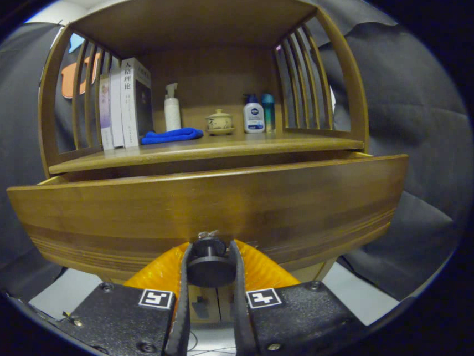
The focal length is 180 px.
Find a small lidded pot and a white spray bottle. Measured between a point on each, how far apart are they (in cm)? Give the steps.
Small lidded pot: at (219, 121), depth: about 46.2 cm
White spray bottle: at (172, 108), depth: about 47.4 cm
Offset in the image plane: about 14.6 cm
Depth offset = 47.4 - 46.2 = 1.2 cm
Total distance = sqrt(offset in the image plane^2 + depth offset^2) = sqrt(14.6^2 + 1.2^2) = 14.6 cm
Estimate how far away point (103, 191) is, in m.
0.132
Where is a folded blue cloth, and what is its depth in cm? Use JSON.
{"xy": [171, 135], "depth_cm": 40.4}
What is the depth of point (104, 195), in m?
0.133
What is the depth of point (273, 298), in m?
0.057
